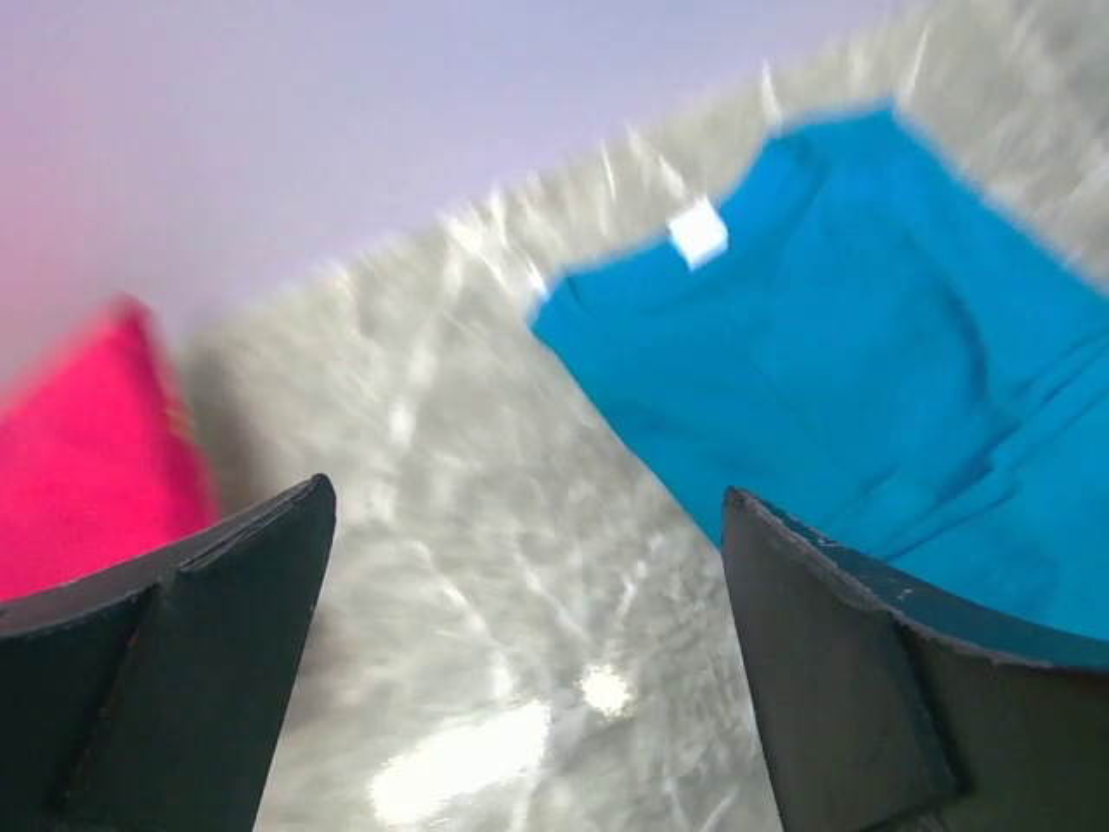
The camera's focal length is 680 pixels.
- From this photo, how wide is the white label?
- 3.1 cm
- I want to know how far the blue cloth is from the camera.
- 32.1 cm
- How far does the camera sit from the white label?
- 37.2 cm
